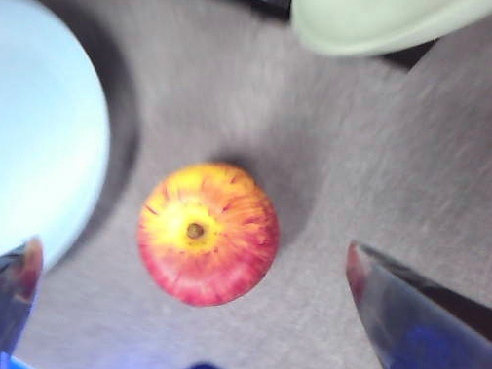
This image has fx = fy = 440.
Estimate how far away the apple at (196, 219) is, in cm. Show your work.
True span ≈ 6.6 cm
Opposite edges: (165, 178), (249, 289)
Span in the image = √((249 − 165)² + (289 − 178)²) = 139 px
Distance from the camera = focal length × true span ÷ span in the image = 440 × 6.6 ÷ 139 = 20.9 cm
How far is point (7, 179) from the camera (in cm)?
28.6
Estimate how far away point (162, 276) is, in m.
0.20
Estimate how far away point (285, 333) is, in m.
0.25
